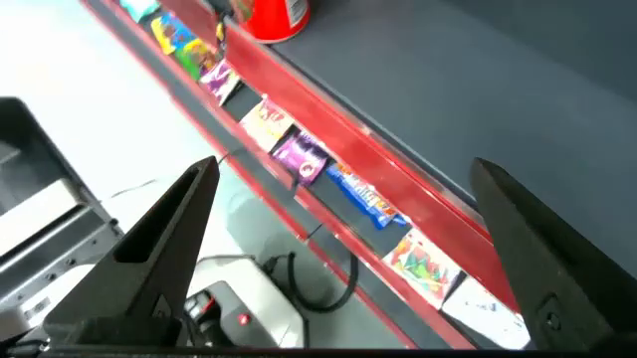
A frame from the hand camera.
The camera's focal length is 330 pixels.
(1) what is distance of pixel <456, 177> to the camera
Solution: 22.2 centimetres
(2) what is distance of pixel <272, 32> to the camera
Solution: 27.3 centimetres
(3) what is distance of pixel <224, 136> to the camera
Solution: 123.2 centimetres
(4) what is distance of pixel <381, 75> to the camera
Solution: 26.4 centimetres
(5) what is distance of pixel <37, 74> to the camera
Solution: 158.7 centimetres
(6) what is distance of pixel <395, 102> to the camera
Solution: 25.1 centimetres
